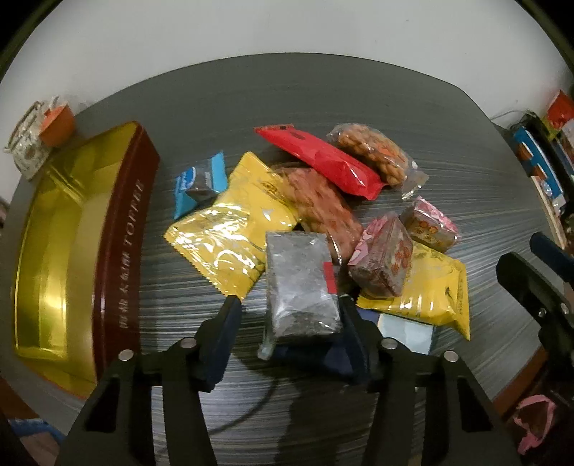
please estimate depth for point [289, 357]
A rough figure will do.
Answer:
In this image, the depth of point [289, 357] is roughly 11 cm.
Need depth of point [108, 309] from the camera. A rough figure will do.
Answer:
Point [108, 309] is at a depth of 10 cm.
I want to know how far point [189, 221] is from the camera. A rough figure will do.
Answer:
The depth of point [189, 221] is 14 cm.
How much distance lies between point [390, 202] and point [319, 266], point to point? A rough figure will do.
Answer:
Point [319, 266] lies at a distance from point [390, 202] of about 11 cm.
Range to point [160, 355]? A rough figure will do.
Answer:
The estimated depth of point [160, 355] from the camera is 7 cm.
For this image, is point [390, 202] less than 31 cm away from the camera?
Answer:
yes
